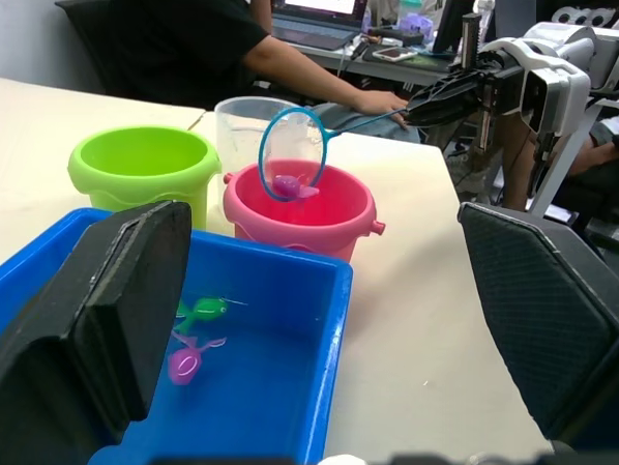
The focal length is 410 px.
* **3D dist point (528, 246) to point (142, 409):** 7.3 centimeters
* **point (47, 27) depth from viewpoint:** 76.6 centimeters
* **closer to viewer point (542, 148) vs point (229, 206):** point (229, 206)
* **camera depth of point (238, 57):** 85.9 centimeters
* **estimated depth of point (528, 246):** 7.3 centimeters
* **est. distance point (47, 27) to point (542, 148):** 88.4 centimeters
* **point (142, 409) depth (from camera):** 6.8 centimeters
